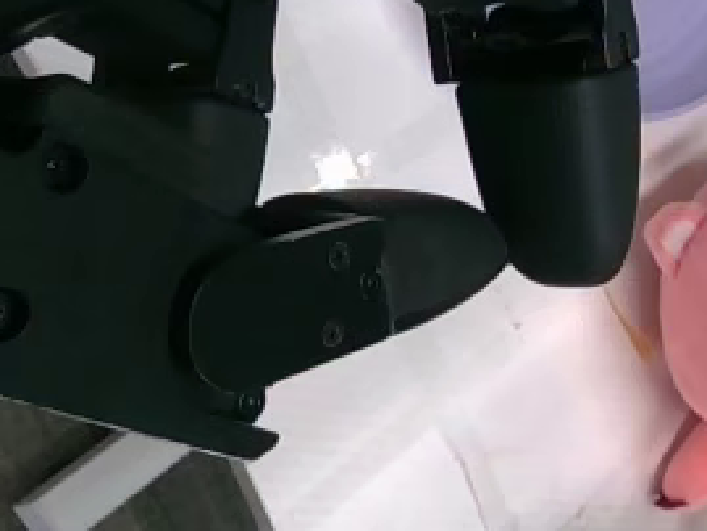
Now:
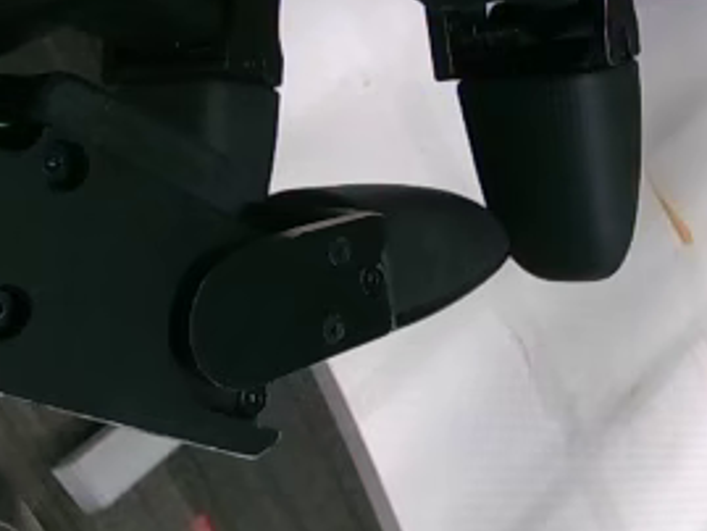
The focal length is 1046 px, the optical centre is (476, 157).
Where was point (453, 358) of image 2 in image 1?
[389, 482]
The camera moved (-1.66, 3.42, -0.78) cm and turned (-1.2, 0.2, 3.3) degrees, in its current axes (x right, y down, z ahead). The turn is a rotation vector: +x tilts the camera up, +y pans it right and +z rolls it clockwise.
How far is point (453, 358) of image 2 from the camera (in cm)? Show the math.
In image 1: (389, 482)
Lens distortion: small
Corrected for the turn = (389, 482) rotated by (1.2, -0.2, -3.3) degrees = (404, 463)
Shift in y = 463 - 358 = 105 px
Pixels from centre = 463 - 157 = 306 px
Depth = (focal length * move down - pixels from centre * move ahead) / shift = (1046 * 3.42 - 306 * (-0.78)) / 105 = (3577.32 - (-238.68)) / 105 = 3816 / 105 = 36.3 cm
